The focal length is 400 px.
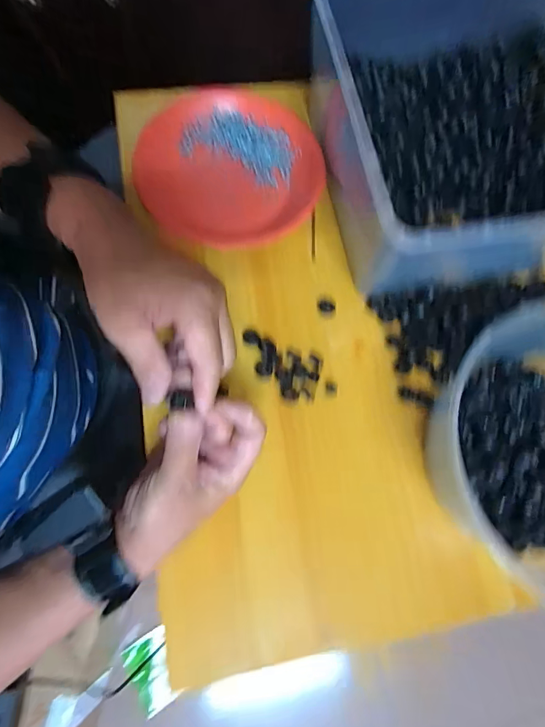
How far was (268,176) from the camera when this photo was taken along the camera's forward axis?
44.1 centimetres

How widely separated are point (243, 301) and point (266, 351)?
0.064 metres

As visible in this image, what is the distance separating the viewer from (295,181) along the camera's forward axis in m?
0.441

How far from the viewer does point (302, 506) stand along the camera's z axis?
1.221 feet

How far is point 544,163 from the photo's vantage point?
0.416 metres

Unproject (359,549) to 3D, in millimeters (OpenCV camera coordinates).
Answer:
(78, 167, 354)

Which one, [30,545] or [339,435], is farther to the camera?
[339,435]

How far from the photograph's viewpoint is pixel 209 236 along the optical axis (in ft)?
1.352

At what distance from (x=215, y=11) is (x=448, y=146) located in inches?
14.28

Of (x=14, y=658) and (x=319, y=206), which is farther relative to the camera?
(x=319, y=206)

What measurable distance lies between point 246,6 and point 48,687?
2.931 feet

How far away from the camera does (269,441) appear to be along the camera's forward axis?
38.2 centimetres

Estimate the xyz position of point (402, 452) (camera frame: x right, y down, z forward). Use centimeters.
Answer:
(12.4, 8.5, 37.5)

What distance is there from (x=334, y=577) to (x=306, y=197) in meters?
0.376

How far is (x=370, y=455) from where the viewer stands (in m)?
0.379

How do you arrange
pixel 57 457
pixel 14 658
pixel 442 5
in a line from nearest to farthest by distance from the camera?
1. pixel 14 658
2. pixel 57 457
3. pixel 442 5

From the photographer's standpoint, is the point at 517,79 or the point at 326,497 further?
the point at 517,79

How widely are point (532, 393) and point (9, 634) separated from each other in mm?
474

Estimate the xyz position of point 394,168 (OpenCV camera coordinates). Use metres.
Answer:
(0.133, -0.212, 0.429)

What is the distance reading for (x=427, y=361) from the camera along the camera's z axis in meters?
0.394

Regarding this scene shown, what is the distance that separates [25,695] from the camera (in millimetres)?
481

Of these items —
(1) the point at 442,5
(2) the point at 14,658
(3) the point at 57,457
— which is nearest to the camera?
(2) the point at 14,658

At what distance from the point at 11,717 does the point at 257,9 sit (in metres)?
0.939
